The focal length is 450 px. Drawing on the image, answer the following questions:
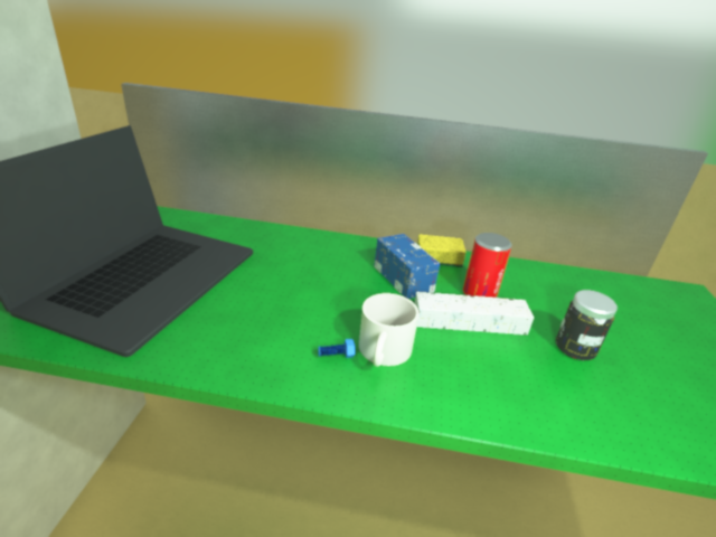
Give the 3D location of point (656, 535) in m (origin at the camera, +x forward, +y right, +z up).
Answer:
(1.279, 0.854, -0.764)

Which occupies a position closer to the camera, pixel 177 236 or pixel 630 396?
pixel 630 396

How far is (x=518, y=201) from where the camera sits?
3.892 feet

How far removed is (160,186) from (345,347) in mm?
935

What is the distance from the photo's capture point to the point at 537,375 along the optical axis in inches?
27.54

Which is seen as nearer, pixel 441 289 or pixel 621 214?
pixel 441 289

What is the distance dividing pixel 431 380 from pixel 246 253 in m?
0.467

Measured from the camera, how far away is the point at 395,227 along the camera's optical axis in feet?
4.206

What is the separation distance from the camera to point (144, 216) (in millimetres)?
949

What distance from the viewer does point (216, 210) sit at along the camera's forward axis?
4.423 ft

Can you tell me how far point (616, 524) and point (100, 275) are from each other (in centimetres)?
150.3

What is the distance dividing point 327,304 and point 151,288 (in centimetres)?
31.3

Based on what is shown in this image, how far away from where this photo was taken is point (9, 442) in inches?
38.72

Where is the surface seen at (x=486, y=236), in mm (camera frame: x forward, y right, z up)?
(826, 237, 59)

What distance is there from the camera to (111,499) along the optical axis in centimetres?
124.3

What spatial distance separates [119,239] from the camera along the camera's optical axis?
89.4cm

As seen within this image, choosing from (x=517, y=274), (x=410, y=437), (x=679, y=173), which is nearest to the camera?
(x=410, y=437)

